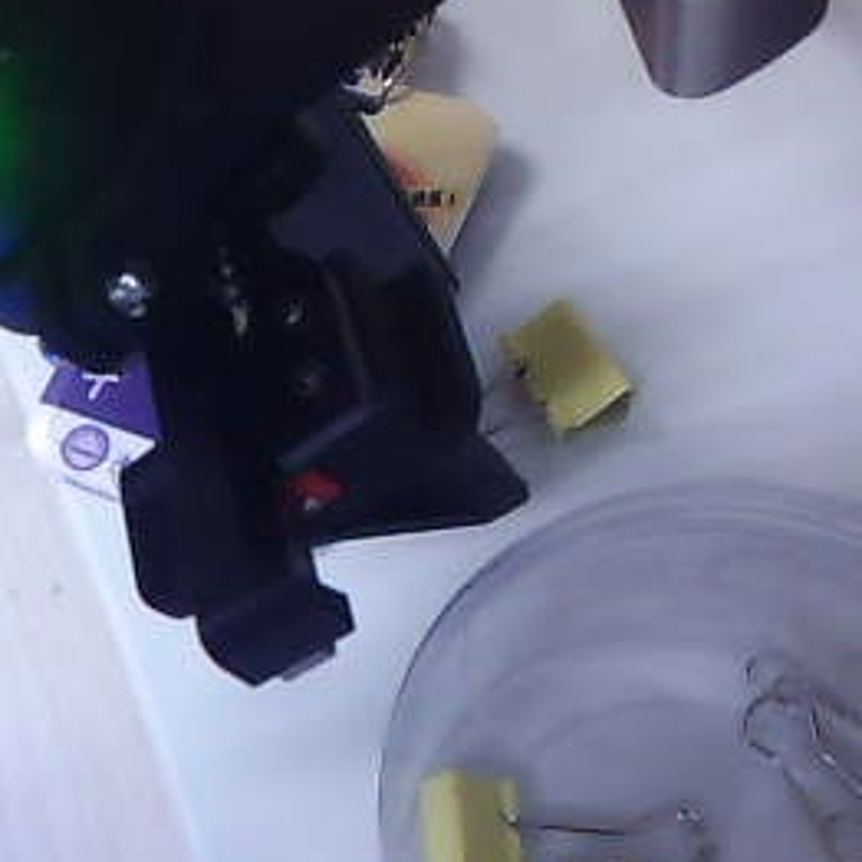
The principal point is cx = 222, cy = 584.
in camera coordinates (x right, y down, z forward), what is the position of the yellow clip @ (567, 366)? use cm.

(6.9, -4.4, 30.0)

